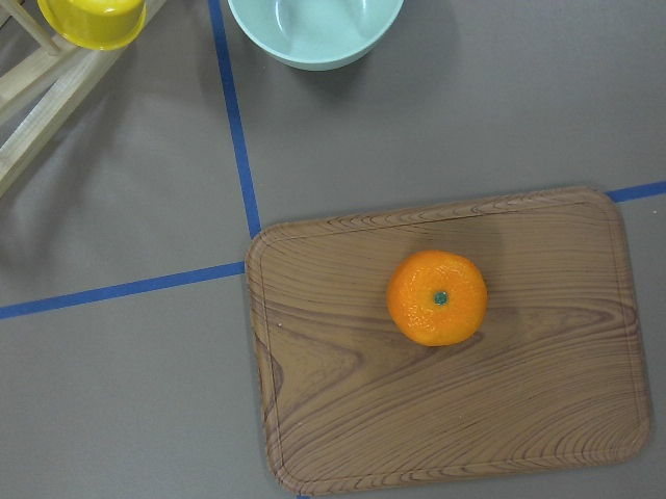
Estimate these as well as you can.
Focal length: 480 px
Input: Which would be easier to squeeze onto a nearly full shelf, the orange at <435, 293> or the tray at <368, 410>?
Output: the orange
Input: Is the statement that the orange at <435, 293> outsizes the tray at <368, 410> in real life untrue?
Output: yes
